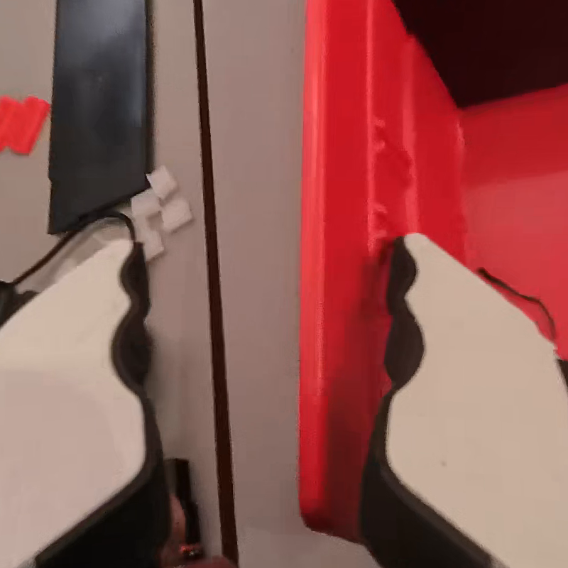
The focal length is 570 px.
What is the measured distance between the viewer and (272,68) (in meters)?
0.27

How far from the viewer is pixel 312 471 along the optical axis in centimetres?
11.7

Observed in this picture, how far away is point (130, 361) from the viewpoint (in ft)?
0.32

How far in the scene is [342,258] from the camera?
5.07 inches

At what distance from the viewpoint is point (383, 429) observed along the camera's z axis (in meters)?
0.08

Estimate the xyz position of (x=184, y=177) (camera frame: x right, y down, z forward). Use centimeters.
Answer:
(-5.1, -5.5, 29.2)

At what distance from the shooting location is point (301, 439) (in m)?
0.12

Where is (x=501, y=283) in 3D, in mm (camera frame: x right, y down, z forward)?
(70, 0, 189)

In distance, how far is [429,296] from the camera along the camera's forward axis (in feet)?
0.34

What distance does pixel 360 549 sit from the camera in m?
0.20

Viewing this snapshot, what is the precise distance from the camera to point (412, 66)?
17.5 cm
